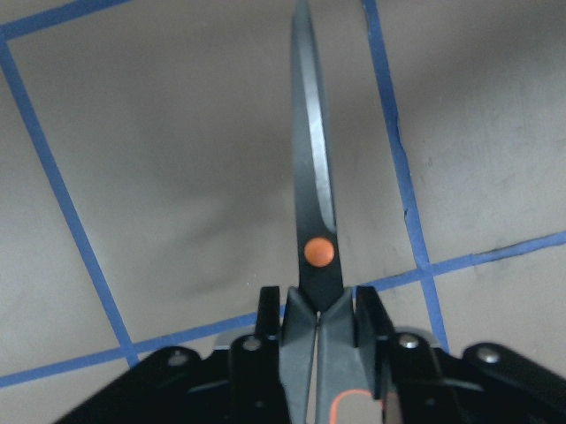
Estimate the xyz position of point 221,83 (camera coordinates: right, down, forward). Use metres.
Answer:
(-0.045, -0.088, 0.281)

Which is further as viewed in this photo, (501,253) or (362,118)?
(501,253)

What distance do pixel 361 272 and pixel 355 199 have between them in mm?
56

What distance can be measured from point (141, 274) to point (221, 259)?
0.203 feet

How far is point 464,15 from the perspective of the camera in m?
0.276

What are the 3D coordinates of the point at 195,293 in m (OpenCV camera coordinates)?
(-0.069, 0.063, 0.311)

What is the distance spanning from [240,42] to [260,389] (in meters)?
0.243

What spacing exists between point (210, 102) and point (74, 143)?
101 millimetres

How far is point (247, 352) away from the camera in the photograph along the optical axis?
0.103m

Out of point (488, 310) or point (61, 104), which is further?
point (488, 310)

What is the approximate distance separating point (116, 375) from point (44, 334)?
0.064 meters

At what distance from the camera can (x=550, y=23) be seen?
0.277 metres

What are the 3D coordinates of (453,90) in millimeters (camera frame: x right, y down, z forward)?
(116, -84, 285)

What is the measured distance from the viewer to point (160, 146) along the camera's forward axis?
0.951 feet

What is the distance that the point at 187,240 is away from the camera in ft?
0.994

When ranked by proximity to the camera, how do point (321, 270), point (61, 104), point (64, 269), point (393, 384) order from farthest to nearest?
point (64, 269) > point (61, 104) > point (321, 270) > point (393, 384)

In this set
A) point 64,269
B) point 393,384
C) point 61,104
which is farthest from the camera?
point 64,269

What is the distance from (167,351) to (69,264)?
0.787 feet

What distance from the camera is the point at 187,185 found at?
0.295 m

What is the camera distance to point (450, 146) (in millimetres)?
292

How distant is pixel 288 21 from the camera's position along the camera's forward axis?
0.900 feet

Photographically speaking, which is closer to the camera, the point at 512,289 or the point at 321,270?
the point at 321,270

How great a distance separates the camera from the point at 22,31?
27.4cm
